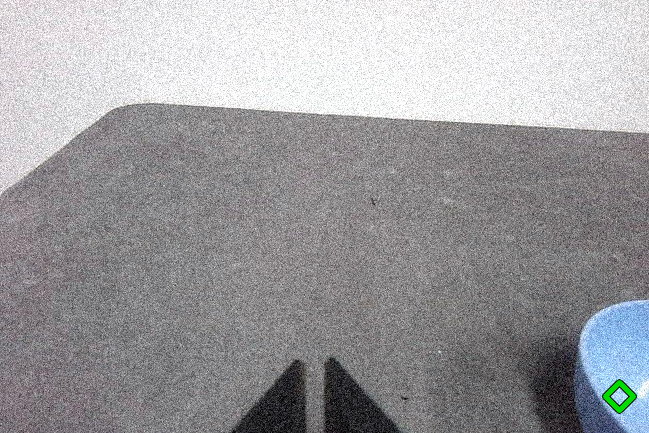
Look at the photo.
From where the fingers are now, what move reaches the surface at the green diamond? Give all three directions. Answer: 16.4 cm to the right; 9.2 cm down; 11.6 cm forward
